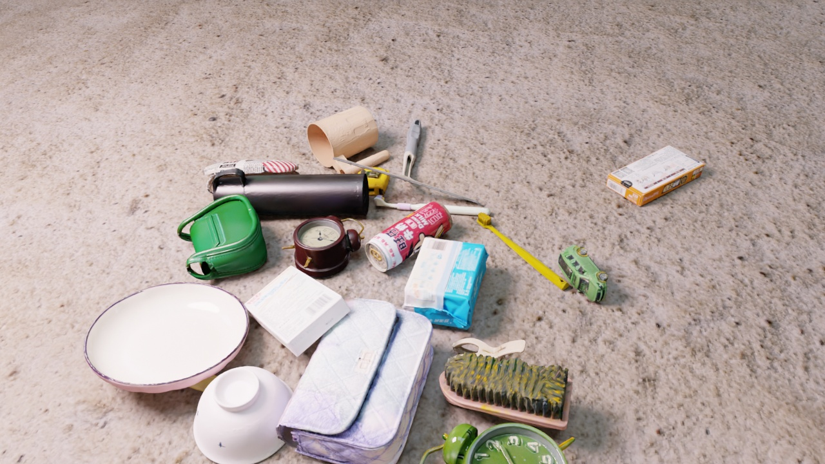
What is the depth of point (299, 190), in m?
0.912
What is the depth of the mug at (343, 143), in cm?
106.8
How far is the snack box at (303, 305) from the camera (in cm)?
75.2
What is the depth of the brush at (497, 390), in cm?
65.8
